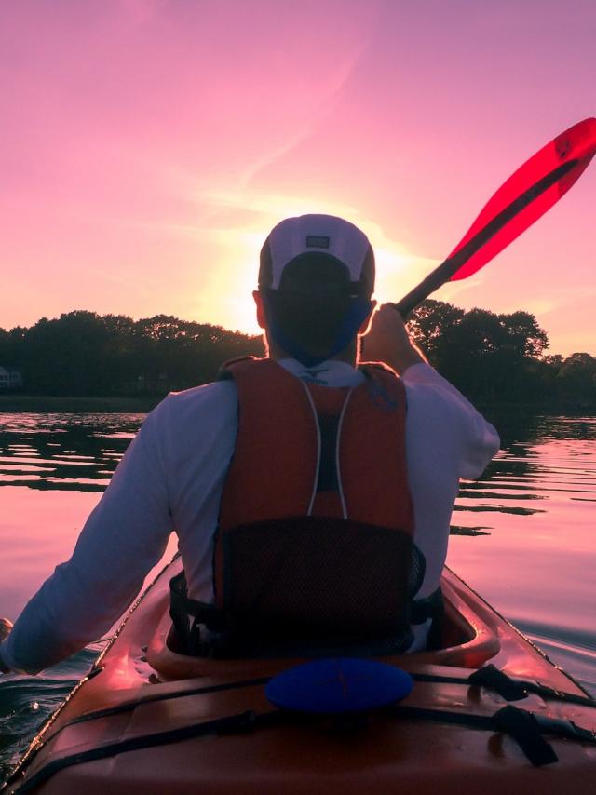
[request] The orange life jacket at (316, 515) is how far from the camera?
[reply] About 2.02m from the camera.
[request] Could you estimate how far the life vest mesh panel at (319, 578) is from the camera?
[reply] 1.99m or so.
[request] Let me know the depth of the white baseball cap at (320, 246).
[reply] Roughly 2.14m.
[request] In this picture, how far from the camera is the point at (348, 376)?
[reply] Roughly 2.16m.
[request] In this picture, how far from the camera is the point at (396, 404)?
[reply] The camera is 2.11m from the point at (396, 404).
